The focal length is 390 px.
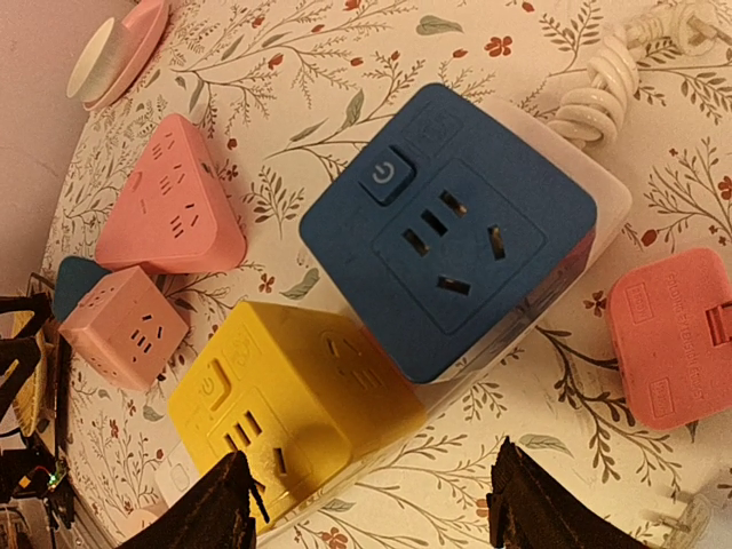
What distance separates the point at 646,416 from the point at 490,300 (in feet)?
0.322

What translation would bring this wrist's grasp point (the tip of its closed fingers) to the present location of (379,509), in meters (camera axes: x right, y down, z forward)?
(0.004, 0.066, 0.077)

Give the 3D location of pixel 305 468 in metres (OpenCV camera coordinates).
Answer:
(-0.017, 0.052, 0.094)

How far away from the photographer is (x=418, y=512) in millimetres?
162

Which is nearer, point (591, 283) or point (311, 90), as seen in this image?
point (591, 283)

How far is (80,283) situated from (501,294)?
0.360 meters

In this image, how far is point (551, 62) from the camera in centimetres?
16.9

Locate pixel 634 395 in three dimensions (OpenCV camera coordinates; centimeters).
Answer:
(10.0, 4.6, 11.8)

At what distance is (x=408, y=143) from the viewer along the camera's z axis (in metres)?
0.096

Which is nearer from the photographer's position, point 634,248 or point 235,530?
point 235,530

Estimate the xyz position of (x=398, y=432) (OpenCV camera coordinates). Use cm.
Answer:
(1.0, 5.0, 11.4)

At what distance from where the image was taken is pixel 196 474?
190 mm

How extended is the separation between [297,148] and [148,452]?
26.4cm

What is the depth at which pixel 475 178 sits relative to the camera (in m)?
0.086

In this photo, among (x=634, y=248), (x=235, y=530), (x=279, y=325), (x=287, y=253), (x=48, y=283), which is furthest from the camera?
(x=48, y=283)

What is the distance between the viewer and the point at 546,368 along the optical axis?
150 millimetres

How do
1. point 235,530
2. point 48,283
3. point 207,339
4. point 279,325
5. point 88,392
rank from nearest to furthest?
point 235,530 < point 279,325 < point 207,339 < point 88,392 < point 48,283

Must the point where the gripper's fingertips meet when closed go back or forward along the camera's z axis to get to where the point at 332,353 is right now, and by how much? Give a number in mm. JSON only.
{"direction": "forward", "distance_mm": 31}

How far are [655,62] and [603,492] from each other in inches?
8.17

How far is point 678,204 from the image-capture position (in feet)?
0.434

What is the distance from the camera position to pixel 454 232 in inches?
3.43

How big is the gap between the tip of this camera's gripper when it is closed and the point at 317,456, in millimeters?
15

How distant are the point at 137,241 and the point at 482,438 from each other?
0.243 m

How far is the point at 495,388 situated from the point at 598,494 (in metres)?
0.069

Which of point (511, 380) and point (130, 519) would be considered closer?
point (511, 380)

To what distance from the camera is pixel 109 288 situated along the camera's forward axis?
217mm

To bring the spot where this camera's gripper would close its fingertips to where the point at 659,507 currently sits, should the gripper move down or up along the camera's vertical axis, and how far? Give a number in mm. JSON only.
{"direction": "down", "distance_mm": 48}
